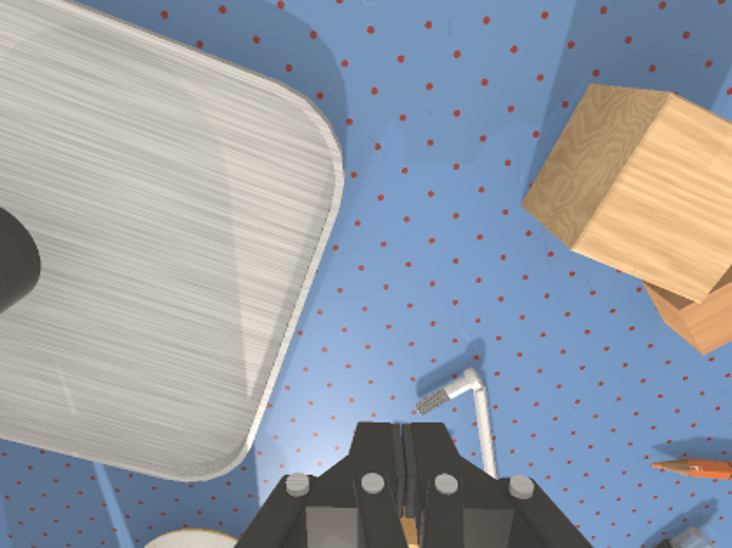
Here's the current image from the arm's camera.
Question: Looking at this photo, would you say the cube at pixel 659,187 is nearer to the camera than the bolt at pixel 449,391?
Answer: yes

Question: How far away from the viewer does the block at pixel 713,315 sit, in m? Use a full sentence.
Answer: The distance between the lens and the block at pixel 713,315 is 0.166 m.

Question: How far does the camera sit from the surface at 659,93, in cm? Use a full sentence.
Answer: Measured from the camera, the surface at 659,93 is 11.9 cm away.

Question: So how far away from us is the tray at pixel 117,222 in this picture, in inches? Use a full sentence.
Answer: Measured from the camera, the tray at pixel 117,222 is 6.6 in away.

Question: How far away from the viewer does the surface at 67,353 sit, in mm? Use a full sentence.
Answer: Measured from the camera, the surface at 67,353 is 191 mm away.

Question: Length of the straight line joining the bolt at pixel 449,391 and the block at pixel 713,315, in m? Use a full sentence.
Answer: Going straight from the bolt at pixel 449,391 to the block at pixel 713,315 covers 0.099 m.

